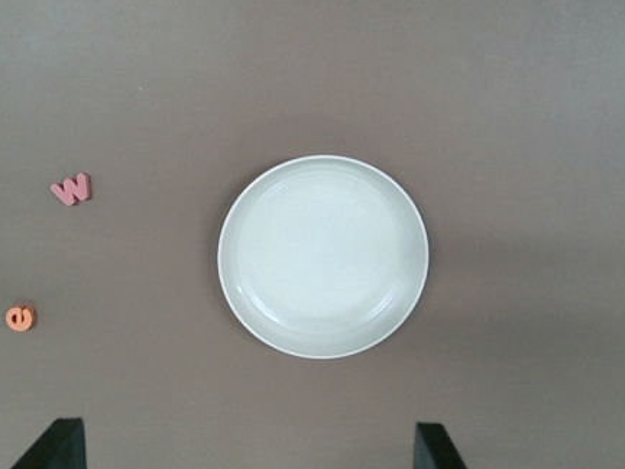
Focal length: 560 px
Distance of pixel (601, 316) from the lens? Round it.
About 58cm.
How far from the camera would you say the beige plate @ (324, 256) is? Round it.
About 55cm.
Am I right that pixel (591, 225) is closer to the camera than pixel (81, 446), or not?
No.
What's the camera's distance to pixel (246, 291)? Round it.
About 55cm.
How far off is pixel (449, 7) from whoever took this picture? Round it.
About 51cm.
distance from camera to pixel (106, 159)? Round it.
About 52cm.
